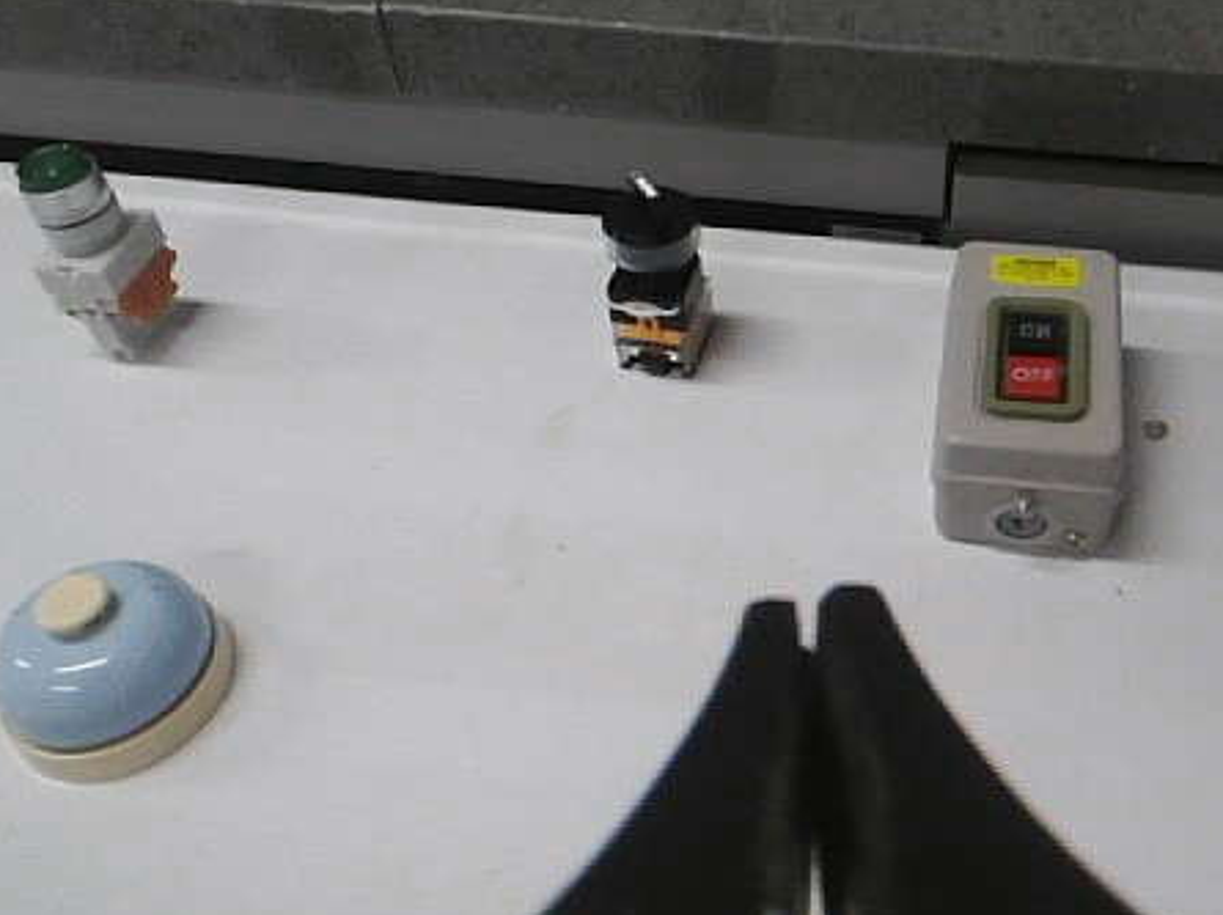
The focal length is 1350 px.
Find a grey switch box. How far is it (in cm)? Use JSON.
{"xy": [1026, 441], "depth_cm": 41.1}
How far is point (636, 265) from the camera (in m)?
0.467
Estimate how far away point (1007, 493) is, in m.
0.420
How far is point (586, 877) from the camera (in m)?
0.073
